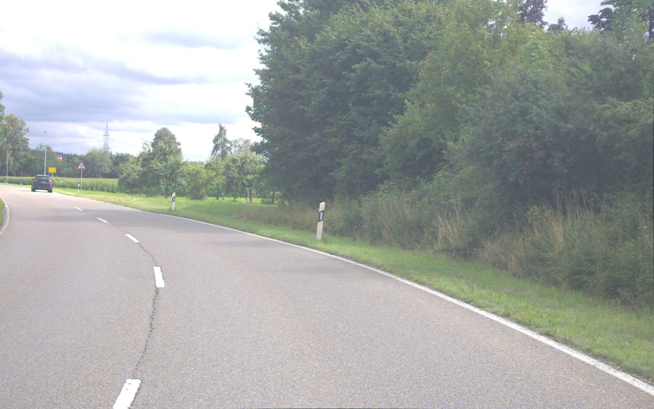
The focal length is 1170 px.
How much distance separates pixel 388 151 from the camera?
1366 inches

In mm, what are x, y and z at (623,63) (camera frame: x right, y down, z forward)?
(4926, -2233, 19251)

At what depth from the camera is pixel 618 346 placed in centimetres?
1058

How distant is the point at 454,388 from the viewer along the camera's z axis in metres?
8.87

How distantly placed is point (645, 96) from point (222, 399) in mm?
12869

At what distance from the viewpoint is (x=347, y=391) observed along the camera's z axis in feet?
28.3

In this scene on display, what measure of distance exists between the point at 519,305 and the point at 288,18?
32665 millimetres

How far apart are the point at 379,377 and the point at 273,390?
1.05m

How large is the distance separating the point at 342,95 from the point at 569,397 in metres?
30.8

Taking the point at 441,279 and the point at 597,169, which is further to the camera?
the point at 597,169

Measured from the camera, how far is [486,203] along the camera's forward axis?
24.3 m

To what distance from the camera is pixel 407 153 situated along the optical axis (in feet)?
108

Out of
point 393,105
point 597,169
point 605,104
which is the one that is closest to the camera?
point 605,104

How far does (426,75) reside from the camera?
35.2 metres

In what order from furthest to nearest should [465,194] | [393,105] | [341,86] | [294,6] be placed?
[294,6] → [341,86] → [393,105] → [465,194]

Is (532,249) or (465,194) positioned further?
(465,194)

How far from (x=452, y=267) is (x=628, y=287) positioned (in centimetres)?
512

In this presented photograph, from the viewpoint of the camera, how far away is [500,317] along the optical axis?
1326 cm

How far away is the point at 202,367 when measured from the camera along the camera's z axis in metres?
9.87

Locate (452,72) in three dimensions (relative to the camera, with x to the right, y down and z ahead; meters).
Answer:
(3.21, -3.20, 29.43)

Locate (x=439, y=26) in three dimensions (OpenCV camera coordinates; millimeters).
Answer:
(3534, -5342, 36000)

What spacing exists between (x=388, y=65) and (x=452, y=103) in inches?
252

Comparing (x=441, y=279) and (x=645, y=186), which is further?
(x=645, y=186)
